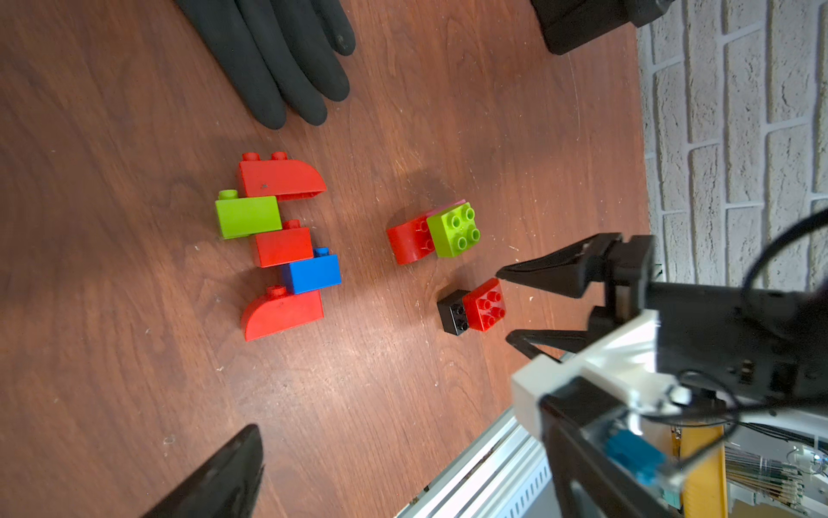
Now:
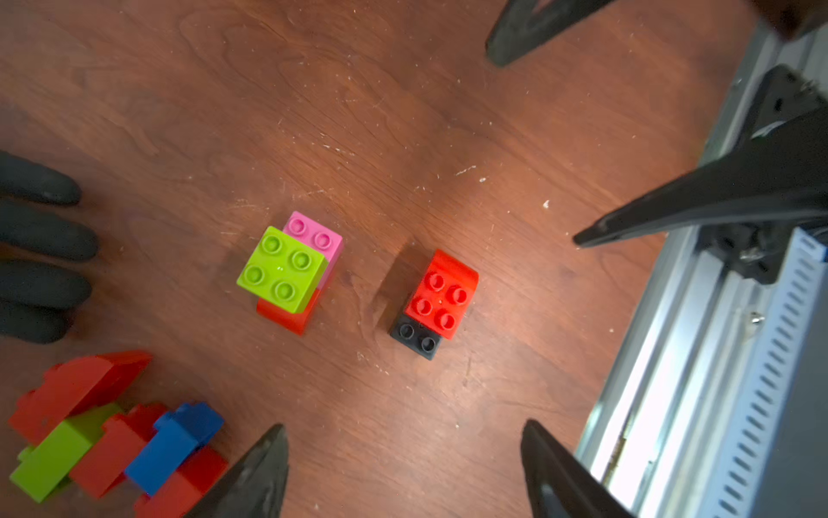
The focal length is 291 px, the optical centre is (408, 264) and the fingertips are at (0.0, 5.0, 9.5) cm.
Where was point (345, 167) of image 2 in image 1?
[471, 190]
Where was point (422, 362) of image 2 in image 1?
[441, 334]
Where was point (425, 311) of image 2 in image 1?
[482, 309]
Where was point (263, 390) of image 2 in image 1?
[359, 278]
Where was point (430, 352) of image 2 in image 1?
[459, 332]
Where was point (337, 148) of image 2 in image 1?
[474, 176]
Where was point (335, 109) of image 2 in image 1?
[485, 155]
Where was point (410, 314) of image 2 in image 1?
[468, 302]
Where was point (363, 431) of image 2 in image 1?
[393, 351]
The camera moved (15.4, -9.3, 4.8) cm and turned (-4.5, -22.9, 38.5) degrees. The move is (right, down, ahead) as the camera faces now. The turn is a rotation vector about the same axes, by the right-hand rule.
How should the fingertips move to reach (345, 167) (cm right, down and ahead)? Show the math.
Same point in image 1: (471, 190)
Lens distortion: small
Without the rotation = (471, 190) rotated by (4.5, 22.9, -38.5) degrees = (521, 85)
Shift in x = 521 - 345 = 176 px
Pixels from centre = 521 - 408 = 113 px
Depth = (focal length * move right - pixels from centre * move ahead) / shift = (291 * 15.4 - 113 * 4.8) / 176 = (4481.4 - 542.4) / 176 = 3939 / 176 = 22.4 cm
Right of the camera ~ -4.8 cm
Down from the camera ~ -7.0 cm
From the fingertips = (right, down, depth) - fingertips = (-4.8, -7.0, 22.4) - (0.0, 5.0, 9.5) = (-4.8, -12.0, 12.9) cm
Is that point where the fingertips would close? no
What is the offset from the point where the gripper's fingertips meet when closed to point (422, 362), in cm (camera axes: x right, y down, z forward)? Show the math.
Same point in image 1: (441, 334)
Lens distortion: small
Without the rotation = (441, 334) rotated by (4.5, 22.9, -38.5) degrees = (598, 238)
Shift in x = 598 - 422 = 176 px
Pixels from centre = 598 - 408 = 190 px
Depth = (focal length * move right - pixels from centre * move ahead) / shift = (291 * 15.4 - 190 * 4.8) / 176 = (4481.4 - 912) / 176 = 3569.4 / 176 = 20.3 cm
Right of the camera ~ 1.0 cm
Down from the camera ~ 6.4 cm
From the fingertips = (right, down, depth) - fingertips = (1.0, 6.4, 20.3) - (0.0, 5.0, 9.5) = (1.0, 1.4, 10.8) cm
Is that point where the fingertips would close? no
